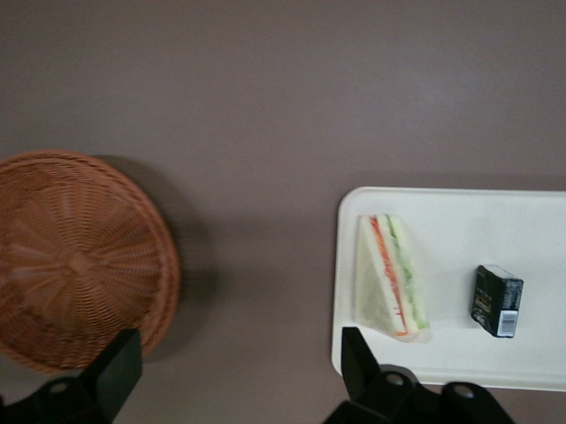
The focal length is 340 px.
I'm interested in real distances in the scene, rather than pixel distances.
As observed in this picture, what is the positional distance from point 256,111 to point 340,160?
4.69 inches

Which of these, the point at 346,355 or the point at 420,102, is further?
the point at 420,102

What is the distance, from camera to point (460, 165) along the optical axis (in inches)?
16.38

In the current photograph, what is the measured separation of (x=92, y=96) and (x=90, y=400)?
1.408 feet

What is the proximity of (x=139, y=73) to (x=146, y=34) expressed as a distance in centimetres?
4.6

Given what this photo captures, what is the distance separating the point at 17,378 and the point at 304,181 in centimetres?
51.5

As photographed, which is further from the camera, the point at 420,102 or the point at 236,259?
the point at 236,259

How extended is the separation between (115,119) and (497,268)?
513mm

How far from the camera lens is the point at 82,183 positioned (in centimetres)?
43.6

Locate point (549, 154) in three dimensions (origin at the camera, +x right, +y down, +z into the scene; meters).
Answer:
(0.316, -0.075, 0.407)

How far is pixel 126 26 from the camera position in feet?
1.348

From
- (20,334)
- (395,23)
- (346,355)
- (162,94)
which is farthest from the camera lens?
(20,334)

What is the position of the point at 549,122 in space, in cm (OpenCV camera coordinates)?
(31.1, -11.1, 40.1)

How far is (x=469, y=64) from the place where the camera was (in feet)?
1.296

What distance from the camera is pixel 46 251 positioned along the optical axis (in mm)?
454

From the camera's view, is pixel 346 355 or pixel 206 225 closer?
pixel 346 355

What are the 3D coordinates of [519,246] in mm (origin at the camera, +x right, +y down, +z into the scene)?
(294, 37, 428)

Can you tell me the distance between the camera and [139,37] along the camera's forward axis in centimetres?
41.2

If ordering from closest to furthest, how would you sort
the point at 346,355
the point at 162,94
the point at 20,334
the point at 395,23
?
the point at 346,355 < the point at 395,23 < the point at 162,94 < the point at 20,334

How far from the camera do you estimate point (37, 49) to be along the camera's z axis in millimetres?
422

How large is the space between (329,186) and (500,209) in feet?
0.696

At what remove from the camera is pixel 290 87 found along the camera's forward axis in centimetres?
41.2

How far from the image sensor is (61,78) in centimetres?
42.6
